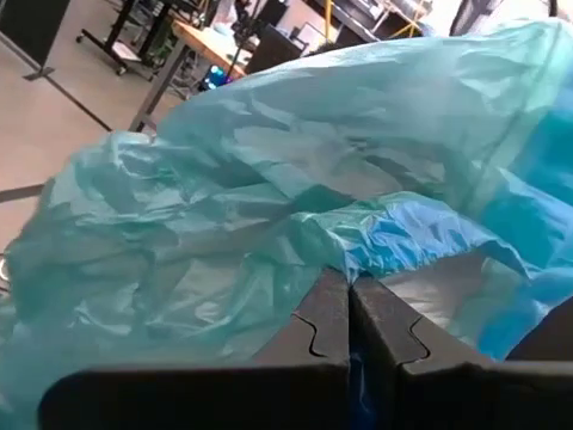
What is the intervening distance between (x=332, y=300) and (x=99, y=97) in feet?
12.659

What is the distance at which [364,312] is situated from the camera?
0.077 metres

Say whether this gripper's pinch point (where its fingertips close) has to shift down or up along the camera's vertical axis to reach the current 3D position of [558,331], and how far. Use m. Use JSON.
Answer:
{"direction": "down", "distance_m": 0.702}

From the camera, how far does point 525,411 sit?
0.114ft

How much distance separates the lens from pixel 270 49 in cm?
230.4

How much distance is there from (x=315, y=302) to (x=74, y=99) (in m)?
3.604

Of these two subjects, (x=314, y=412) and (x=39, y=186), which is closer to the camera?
(x=314, y=412)

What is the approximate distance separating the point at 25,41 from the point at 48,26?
0.227 metres

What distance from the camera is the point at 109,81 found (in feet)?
12.539

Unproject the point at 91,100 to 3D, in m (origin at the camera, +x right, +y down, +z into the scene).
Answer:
(-1.596, -0.936, 3.278)

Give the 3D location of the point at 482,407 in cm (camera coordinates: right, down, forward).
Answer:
(1.9, 1.9, 3.6)

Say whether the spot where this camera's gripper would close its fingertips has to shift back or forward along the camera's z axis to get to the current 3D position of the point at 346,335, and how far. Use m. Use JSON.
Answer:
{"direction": "back", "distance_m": 0.042}

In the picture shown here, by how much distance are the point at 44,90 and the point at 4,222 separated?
1.604 meters

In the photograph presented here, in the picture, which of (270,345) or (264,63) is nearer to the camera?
(270,345)

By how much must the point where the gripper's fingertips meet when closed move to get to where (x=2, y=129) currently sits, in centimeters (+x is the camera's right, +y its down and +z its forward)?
(-165.9, -51.6, 223.6)

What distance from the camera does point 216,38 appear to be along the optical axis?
270.5 cm

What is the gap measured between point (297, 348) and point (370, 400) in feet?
0.083

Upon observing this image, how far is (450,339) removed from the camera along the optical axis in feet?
0.208

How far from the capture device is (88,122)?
3001 millimetres

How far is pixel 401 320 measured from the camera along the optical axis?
71mm

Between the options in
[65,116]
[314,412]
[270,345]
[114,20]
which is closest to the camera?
[314,412]

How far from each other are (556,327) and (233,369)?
287.3 cm

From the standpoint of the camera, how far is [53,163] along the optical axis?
238.6 centimetres

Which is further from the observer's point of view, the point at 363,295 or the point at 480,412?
the point at 363,295

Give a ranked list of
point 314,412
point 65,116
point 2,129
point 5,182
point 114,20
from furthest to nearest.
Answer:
point 114,20 > point 65,116 > point 2,129 > point 5,182 > point 314,412

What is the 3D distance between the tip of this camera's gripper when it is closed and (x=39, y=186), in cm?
245.5

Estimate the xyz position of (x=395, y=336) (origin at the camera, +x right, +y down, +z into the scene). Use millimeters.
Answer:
(19, 21, 65)
